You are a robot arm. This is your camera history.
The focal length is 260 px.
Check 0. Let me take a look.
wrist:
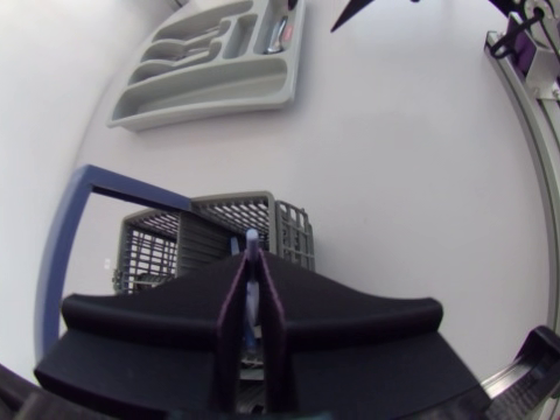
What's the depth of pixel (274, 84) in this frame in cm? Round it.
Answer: about 35 cm
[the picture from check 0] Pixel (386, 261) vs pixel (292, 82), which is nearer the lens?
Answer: pixel (386, 261)
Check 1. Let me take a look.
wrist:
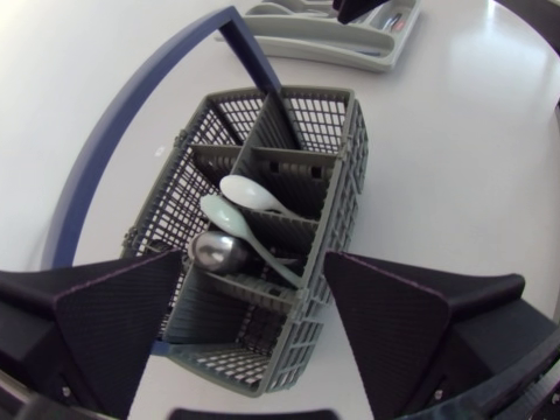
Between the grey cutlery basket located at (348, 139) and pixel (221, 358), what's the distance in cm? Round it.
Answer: about 18 cm
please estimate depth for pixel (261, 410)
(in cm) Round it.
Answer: about 21 cm
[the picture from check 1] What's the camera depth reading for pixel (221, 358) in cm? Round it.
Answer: about 17 cm
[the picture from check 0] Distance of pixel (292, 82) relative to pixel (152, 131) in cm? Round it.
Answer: about 28 cm
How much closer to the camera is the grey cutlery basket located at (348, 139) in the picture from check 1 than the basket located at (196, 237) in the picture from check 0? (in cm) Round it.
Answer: 3 cm
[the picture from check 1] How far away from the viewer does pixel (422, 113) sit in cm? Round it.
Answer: about 29 cm
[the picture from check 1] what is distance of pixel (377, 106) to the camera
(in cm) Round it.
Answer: about 32 cm
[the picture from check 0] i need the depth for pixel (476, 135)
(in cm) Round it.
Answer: about 23 cm
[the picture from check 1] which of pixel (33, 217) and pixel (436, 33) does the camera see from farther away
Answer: pixel (33, 217)
